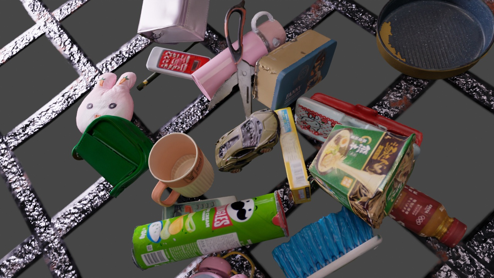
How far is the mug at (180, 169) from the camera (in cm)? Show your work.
Opposite edges: (171, 133), (171, 205)
Real span: about 12.3 cm
Span in the image = 205 - 133 = 72 px
Focal length: about 350 px
Depth = focal length * real span / span in the image = 350 * 12.3 / 72 = 59.8 cm
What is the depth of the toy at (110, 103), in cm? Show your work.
Opposite edges: (134, 73), (81, 133)
Real span: about 16.4 cm
Span in the image = sqrt((134 - 81)^2 + (133 - 73)^2) = 80 px
Depth = focal length * real span / span in the image = 350 * 16.4 / 80 = 71.7 cm
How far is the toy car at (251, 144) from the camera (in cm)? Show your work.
Opposite edges: (217, 165), (278, 118)
Real span: about 13.1 cm
Span in the image = sqrt((278 - 217)^2 + (165 - 118)^2) = 77 px
Depth = focal length * real span / span in the image = 350 * 13.1 / 77 = 59.5 cm
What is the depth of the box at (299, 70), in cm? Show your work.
Opposite edges: (255, 98), (333, 39)
Real span: about 17.0 cm
Span in the image = sqrt((333 - 255)^2 + (98 - 39)^2) = 98 px
Depth = focal length * real span / span in the image = 350 * 17.0 / 98 = 60.7 cm
